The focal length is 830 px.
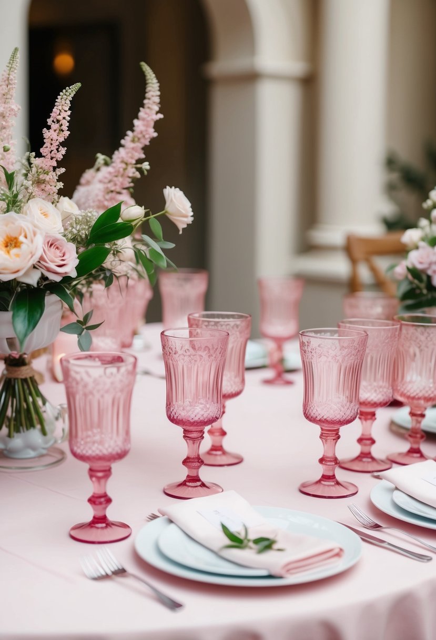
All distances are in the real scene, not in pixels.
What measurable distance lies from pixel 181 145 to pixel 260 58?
1490 mm

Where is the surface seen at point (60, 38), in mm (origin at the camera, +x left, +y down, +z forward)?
(1115, -1997, 5910)

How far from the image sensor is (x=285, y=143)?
481cm

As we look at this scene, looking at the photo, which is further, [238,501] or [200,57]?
[200,57]

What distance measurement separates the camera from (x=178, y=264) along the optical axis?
609cm

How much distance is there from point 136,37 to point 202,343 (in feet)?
17.0

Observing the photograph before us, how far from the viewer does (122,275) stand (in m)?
1.43

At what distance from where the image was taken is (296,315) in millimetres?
1979

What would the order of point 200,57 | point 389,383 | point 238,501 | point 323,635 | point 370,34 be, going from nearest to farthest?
point 323,635 → point 238,501 → point 389,383 → point 370,34 → point 200,57

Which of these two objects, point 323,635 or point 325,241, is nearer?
point 323,635

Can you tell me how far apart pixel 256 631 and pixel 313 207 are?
437cm

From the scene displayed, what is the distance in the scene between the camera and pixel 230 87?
4723 mm

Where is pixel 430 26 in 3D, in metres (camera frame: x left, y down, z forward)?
(-1.43, -1.98, 5.63)

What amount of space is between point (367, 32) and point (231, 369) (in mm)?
3584

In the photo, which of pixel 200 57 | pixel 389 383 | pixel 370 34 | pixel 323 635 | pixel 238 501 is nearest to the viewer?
pixel 323 635

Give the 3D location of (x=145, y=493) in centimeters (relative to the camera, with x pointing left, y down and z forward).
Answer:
(11, 25, 121)

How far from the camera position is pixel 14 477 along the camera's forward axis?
1.28m

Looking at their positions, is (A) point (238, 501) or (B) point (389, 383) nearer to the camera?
(A) point (238, 501)

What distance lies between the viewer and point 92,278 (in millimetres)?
1388

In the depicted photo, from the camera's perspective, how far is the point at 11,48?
348 cm

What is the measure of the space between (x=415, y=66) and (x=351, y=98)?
51.0 inches

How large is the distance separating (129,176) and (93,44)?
189 inches

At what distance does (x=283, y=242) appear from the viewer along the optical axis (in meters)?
4.90
